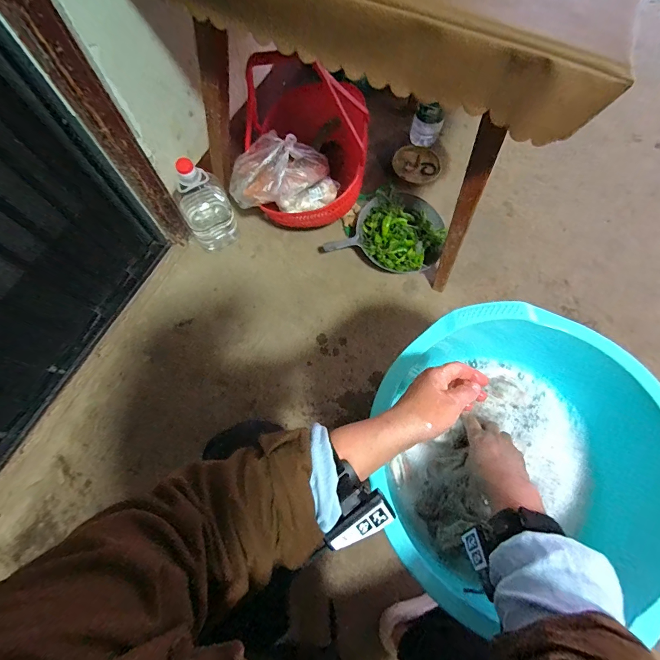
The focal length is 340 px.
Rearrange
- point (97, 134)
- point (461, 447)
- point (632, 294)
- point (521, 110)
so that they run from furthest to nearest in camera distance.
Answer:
point (632, 294) > point (97, 134) > point (461, 447) > point (521, 110)

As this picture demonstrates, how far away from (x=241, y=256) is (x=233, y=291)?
3.93 inches

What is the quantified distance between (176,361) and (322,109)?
785 millimetres

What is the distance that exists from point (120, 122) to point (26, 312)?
42.2cm

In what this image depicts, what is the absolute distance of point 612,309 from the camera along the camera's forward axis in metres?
0.908

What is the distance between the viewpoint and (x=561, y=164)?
1.023 metres

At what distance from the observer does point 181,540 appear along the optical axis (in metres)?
0.263

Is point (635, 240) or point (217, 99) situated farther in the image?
point (635, 240)

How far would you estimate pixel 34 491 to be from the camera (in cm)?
75.6

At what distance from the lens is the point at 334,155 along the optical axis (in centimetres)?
101.9

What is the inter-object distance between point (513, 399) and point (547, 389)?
58mm

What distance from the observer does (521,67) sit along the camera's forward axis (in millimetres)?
395

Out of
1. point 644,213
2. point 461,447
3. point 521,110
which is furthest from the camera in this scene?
point 644,213

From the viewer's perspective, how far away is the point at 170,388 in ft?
2.766

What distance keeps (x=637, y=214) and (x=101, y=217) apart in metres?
1.436

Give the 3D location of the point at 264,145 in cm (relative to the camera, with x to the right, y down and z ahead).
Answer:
(-15.5, -43.9, 81.7)

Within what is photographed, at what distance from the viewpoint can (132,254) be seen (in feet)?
2.736

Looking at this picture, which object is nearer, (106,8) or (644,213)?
(106,8)

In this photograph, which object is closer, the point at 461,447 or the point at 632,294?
the point at 461,447

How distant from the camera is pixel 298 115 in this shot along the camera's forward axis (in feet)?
3.087

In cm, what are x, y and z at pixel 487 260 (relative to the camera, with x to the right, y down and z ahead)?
(44.1, -19.5, 96.2)

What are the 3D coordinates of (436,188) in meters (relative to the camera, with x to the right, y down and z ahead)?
(0.319, -0.422, 1.028)

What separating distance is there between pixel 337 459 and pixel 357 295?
63.6 centimetres
